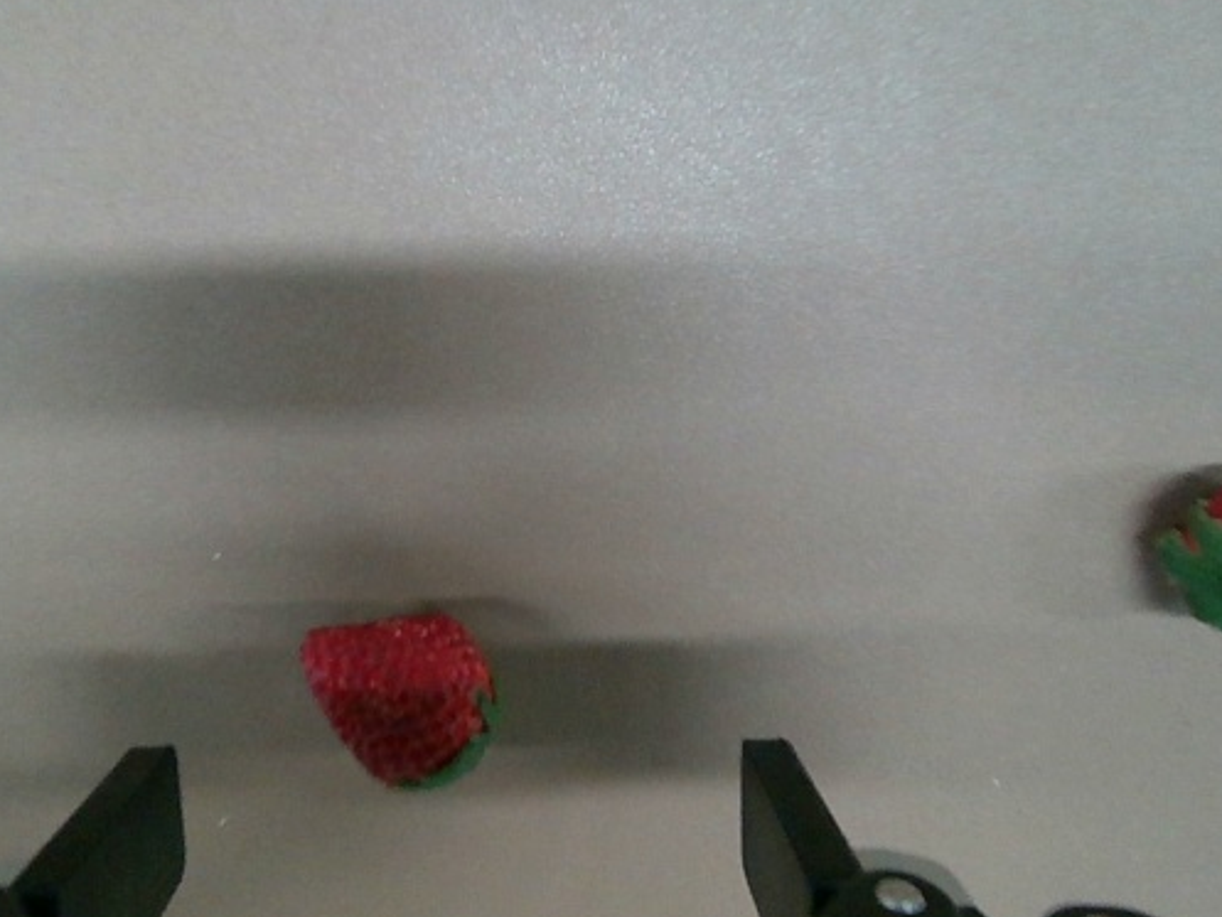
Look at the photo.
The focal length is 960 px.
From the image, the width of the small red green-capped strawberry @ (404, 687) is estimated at 32 mm.
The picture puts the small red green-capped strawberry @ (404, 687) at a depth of 177 mm.
